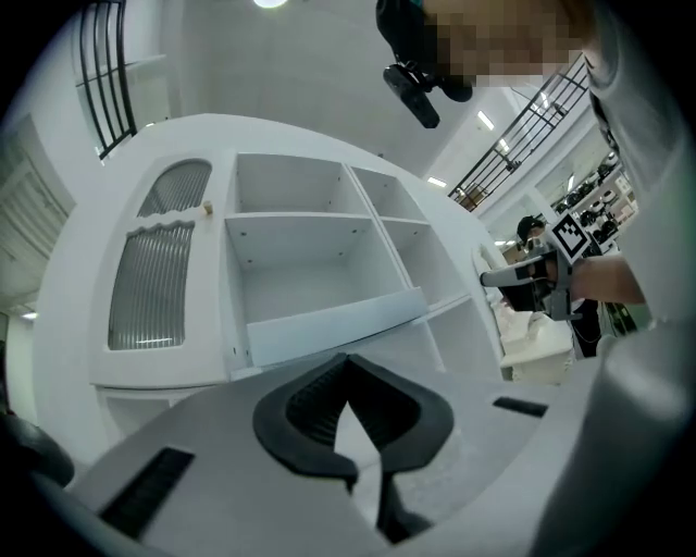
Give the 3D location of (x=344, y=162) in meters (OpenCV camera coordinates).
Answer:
(-0.013, -0.457, 0.580)

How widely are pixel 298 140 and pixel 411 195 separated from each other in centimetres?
100.4

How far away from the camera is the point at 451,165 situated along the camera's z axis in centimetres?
313.1

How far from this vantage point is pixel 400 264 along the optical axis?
42.4 cm

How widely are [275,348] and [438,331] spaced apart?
2.151 feet

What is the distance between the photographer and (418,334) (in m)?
0.64

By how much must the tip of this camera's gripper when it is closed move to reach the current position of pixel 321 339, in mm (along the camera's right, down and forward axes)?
(-44, 36, 111)

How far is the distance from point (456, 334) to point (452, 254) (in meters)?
0.69

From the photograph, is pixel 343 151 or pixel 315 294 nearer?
pixel 315 294

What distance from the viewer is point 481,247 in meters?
1.21

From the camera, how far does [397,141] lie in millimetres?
2835

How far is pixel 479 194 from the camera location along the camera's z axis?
275.7cm

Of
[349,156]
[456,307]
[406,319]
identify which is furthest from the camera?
[349,156]

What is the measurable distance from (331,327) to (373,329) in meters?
0.07

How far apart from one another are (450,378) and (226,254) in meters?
0.89

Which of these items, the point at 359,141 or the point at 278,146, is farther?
the point at 359,141

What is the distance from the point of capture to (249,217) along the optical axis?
1.059 ft

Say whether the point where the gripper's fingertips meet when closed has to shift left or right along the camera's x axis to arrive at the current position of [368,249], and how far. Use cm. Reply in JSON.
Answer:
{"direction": "right", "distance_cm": 5.6}

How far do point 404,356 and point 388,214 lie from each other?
2.139ft

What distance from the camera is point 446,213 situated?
1.32 meters

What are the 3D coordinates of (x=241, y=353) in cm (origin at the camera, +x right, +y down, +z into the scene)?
(-22.3, 16.2, 29.5)

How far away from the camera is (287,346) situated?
20.1cm

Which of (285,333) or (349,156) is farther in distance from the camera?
(349,156)

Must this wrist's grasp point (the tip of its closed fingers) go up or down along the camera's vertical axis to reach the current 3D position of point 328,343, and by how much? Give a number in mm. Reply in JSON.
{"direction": "down", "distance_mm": 41}

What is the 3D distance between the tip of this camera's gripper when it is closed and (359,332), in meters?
0.14

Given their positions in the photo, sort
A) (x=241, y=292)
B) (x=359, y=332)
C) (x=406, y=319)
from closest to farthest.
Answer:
1. (x=359, y=332)
2. (x=406, y=319)
3. (x=241, y=292)

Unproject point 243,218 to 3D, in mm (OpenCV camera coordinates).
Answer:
(-231, -130, 318)
